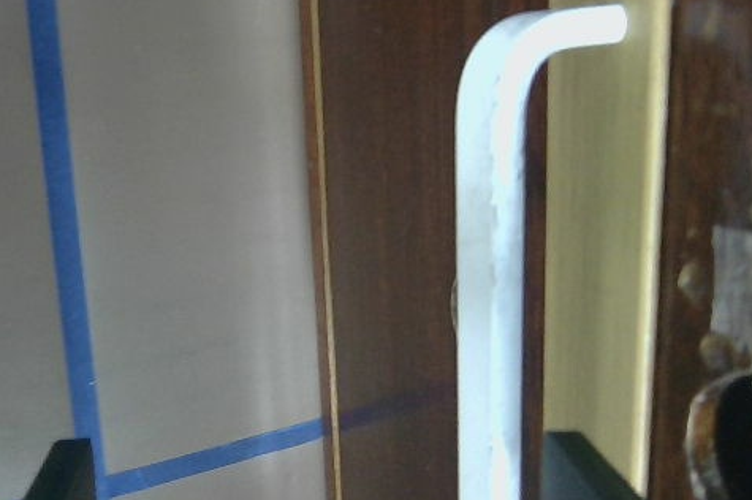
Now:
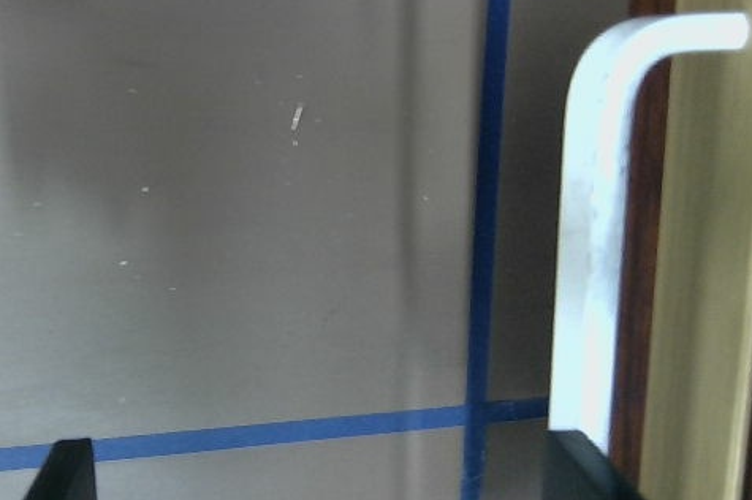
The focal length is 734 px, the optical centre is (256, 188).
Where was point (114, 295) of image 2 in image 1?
out of view
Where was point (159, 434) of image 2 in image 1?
out of view
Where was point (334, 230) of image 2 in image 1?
out of view
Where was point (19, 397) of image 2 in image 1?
out of view
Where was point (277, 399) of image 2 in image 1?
out of view
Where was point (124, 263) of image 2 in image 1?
out of view
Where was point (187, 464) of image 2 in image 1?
out of view
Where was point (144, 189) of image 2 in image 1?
out of view
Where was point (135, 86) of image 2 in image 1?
out of view
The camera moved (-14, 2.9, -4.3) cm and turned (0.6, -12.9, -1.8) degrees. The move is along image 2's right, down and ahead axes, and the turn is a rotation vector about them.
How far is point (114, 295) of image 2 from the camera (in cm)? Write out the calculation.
Same point in image 1: out of view, so can't triangulate
Depth by eye ≈ 30.0 cm
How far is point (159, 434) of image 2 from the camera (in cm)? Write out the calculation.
Same point in image 1: out of view, so can't triangulate
Depth by eye ≈ 31.3 cm
